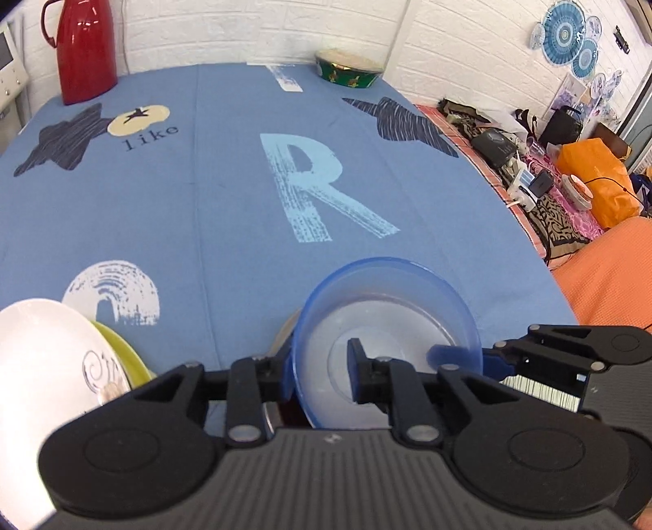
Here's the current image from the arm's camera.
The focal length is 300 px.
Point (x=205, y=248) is 0.000 m above the table.
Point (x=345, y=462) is 0.160 m above the table.
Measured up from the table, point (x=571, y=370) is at 0.133 m.
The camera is 0.219 m above the table.
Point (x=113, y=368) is 0.036 m above the table.
